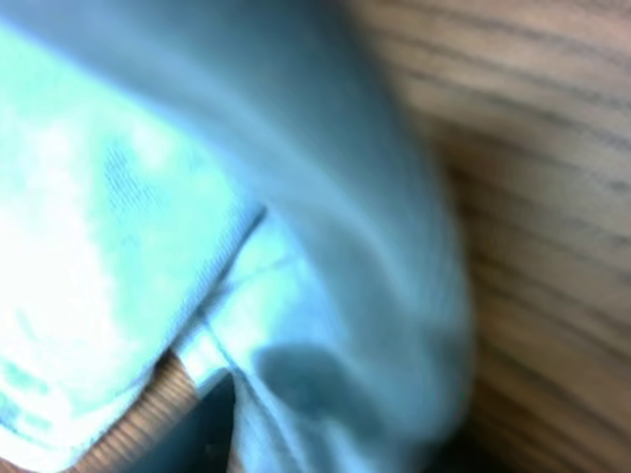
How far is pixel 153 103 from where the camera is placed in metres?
0.102

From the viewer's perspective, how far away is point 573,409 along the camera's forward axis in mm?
86

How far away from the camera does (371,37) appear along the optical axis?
3.69 inches

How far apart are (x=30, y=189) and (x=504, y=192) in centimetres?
12.4

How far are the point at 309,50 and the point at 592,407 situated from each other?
9.5cm

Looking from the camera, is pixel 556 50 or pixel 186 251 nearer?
pixel 556 50

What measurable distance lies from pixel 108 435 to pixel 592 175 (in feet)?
0.467

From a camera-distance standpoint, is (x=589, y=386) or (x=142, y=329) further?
(x=142, y=329)

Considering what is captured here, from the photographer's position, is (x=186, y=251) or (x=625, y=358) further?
(x=186, y=251)

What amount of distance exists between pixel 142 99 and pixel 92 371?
0.077m

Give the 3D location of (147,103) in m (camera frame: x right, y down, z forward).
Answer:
(-0.040, -0.032, 0.102)

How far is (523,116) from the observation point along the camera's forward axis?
86 mm

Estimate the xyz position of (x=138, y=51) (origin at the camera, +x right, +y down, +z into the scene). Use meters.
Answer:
(-0.042, -0.044, 0.101)

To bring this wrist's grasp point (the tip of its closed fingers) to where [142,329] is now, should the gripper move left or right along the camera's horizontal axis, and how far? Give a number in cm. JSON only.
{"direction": "left", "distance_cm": 4.5}

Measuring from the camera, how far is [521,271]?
88 millimetres

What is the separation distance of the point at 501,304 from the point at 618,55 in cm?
5.3

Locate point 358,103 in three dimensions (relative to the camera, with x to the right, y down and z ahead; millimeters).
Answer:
(9, -29, 92)

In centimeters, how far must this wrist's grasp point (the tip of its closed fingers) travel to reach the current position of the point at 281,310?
1.9

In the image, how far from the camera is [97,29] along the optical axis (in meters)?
0.105

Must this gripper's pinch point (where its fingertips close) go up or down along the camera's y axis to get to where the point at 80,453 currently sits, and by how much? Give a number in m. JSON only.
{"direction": "down", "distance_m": 0.032}

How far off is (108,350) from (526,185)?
11.3 centimetres

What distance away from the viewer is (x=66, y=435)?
0.129 metres

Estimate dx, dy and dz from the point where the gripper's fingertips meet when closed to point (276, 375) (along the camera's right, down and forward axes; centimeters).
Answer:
(-0.9, -0.2, 0.4)

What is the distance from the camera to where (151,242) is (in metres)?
0.107

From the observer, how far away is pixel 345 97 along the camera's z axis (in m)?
0.092
